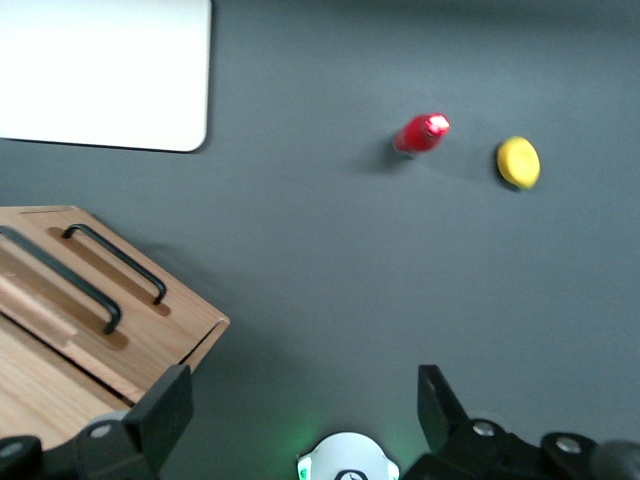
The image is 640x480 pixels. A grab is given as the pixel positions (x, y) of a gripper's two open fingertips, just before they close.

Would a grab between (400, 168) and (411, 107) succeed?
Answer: No

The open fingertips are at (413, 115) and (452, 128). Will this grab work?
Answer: Yes

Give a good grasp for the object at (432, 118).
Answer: [[423, 160], [434, 98]]

